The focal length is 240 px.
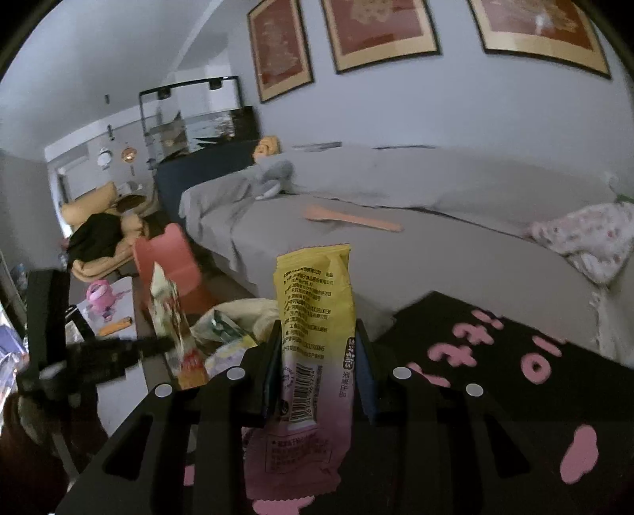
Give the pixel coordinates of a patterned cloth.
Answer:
[587, 238]

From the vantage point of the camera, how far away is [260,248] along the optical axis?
3.169 feet

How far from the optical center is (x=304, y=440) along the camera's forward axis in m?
0.079

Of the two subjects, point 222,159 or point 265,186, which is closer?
point 265,186

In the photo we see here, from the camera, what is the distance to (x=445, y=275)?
1.845 feet

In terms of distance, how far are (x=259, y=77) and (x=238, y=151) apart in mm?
728

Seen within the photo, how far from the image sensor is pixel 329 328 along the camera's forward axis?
97mm

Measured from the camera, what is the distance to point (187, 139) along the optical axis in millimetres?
1685

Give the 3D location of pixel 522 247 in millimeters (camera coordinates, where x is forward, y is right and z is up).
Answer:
(593, 670, 62)

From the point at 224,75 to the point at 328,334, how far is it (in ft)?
9.868

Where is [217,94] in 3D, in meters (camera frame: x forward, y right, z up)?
(2.054, -1.105, 1.908)

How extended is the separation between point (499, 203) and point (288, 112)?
1641 mm

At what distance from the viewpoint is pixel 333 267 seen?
10.8 centimetres

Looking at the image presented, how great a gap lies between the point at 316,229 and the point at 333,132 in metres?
0.895

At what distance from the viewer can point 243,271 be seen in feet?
3.772

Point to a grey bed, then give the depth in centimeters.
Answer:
(396, 246), 73.9 centimeters

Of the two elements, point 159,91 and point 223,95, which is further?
point 223,95

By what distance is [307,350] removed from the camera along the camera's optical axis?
3.63 inches
